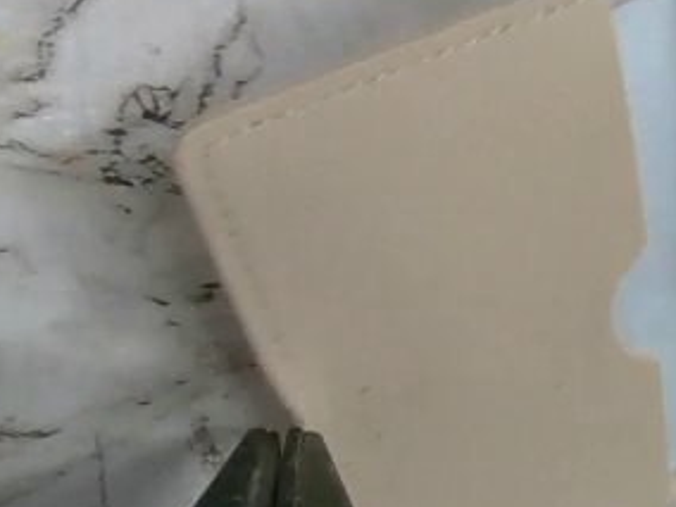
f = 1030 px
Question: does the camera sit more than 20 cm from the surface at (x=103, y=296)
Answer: Nope.

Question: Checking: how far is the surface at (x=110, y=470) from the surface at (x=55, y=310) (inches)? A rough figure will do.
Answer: 1 in.

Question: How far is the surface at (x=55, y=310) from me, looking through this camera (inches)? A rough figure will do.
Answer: 6 in.

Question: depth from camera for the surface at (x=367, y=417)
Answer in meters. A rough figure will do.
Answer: 0.16 m.

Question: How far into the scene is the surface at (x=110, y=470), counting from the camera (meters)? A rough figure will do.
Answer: 0.15 m.

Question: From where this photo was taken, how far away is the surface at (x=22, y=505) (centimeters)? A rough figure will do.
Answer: 14 cm.

